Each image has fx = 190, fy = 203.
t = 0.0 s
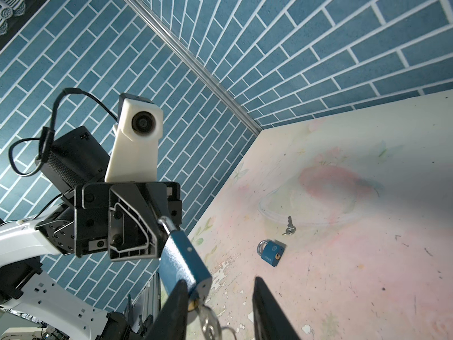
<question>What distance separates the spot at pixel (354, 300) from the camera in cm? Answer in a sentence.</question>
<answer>From the viewpoint of this photo, the spot at pixel (354, 300) is 24 cm away.</answer>
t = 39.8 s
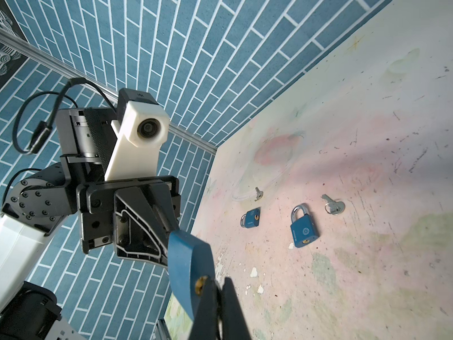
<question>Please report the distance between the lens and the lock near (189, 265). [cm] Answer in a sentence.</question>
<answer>The distance from the camera to the lock near (189, 265) is 11 cm.</answer>
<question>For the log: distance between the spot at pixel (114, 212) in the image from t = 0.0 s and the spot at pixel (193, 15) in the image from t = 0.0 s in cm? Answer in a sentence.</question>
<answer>The straight-line distance between the spot at pixel (114, 212) in the image from t = 0.0 s and the spot at pixel (193, 15) in the image from t = 0.0 s is 62 cm.</answer>
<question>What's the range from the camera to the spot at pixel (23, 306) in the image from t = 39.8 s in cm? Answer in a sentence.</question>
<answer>Relative to the camera, the spot at pixel (23, 306) in the image from t = 39.8 s sits at a depth of 28 cm.</answer>
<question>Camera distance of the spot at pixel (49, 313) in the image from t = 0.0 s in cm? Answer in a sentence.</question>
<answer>Seen from the camera, the spot at pixel (49, 313) in the image from t = 0.0 s lies at a depth of 35 cm.</answer>
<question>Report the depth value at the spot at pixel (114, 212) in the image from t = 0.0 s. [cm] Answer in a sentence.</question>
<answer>The depth at the spot at pixel (114, 212) in the image from t = 0.0 s is 15 cm.</answer>
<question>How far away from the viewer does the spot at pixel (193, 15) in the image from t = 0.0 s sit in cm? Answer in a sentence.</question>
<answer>The distance between the lens and the spot at pixel (193, 15) in the image from t = 0.0 s is 57 cm.</answer>
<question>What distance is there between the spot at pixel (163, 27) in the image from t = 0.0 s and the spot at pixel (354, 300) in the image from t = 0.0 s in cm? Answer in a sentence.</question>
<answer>Between the spot at pixel (163, 27) in the image from t = 0.0 s and the spot at pixel (354, 300) in the image from t = 0.0 s, the distance is 88 cm.</answer>
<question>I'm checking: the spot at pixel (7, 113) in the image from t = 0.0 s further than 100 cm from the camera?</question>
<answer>No.</answer>
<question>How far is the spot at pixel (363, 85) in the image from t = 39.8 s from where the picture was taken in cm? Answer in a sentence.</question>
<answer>The distance from the camera to the spot at pixel (363, 85) in the image from t = 39.8 s is 33 cm.</answer>
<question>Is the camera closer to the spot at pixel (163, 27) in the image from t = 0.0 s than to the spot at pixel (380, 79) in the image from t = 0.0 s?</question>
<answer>No.</answer>
